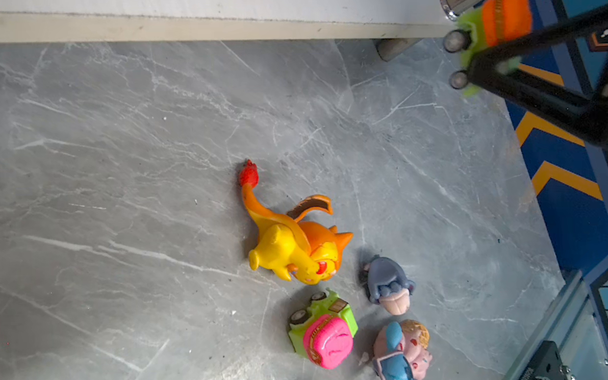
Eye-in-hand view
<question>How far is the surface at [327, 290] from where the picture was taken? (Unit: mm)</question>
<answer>Its depth is about 255 mm.</answer>
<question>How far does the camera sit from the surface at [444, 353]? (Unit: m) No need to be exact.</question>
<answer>It's roughly 0.36 m from the lens.</answer>
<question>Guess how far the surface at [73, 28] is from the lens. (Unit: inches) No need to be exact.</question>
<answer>Estimated at 5 in.</answer>
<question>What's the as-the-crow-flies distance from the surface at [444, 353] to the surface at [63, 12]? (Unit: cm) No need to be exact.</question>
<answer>Around 39 cm, point to point.</answer>
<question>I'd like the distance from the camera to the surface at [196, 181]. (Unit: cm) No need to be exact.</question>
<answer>About 21 cm.</answer>
